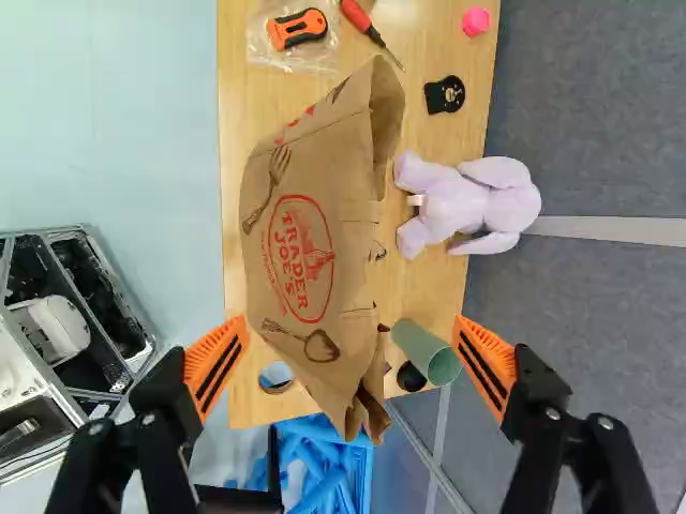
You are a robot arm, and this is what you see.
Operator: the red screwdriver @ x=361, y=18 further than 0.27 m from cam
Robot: yes
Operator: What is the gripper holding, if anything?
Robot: Nothing; its jaws are open
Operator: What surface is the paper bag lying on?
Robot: A light wooden tabletop
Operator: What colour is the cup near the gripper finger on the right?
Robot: Green
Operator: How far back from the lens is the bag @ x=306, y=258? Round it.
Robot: roughly 0.36 m
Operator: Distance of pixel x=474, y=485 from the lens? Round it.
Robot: roughly 0.76 m
